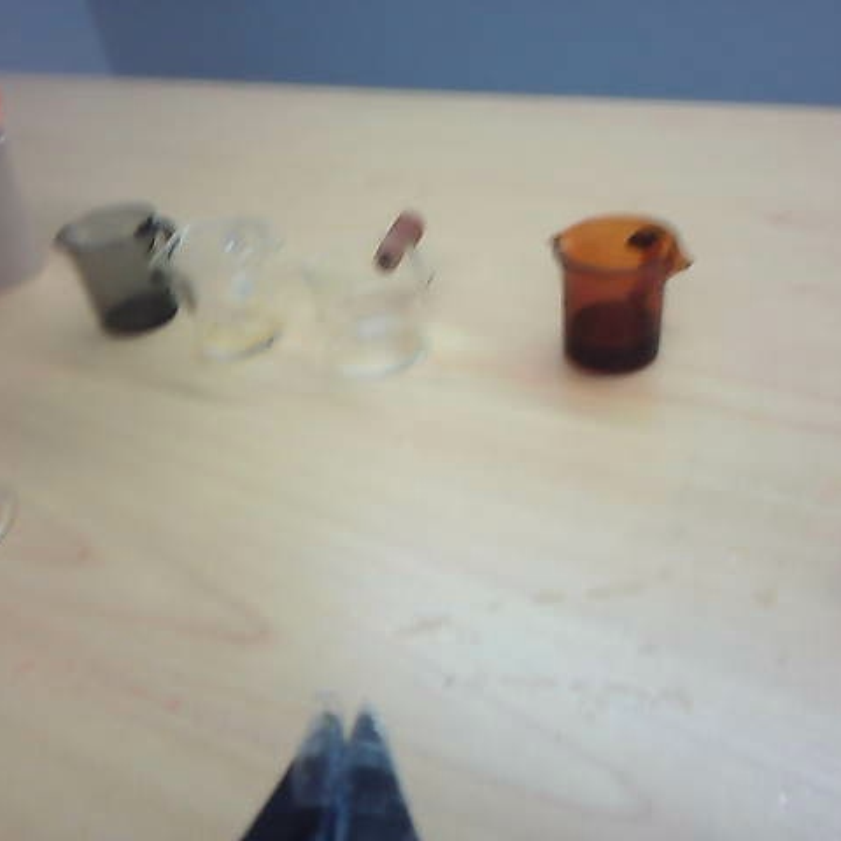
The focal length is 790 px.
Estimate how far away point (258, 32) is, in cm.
214.9
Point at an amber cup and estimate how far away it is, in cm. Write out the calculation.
Location: (617, 261)
Edge pixels: (617, 217), (633, 368)
Span in the image = sqrt((633 - 617)**2 + (368 - 217)**2) = 152 px
Actual span ~ 7.9 cm
Depth = focal length * actual span / span in the image = 790 * 7.9 / 152 = 41.1 cm
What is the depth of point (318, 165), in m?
0.683
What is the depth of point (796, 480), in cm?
33.6
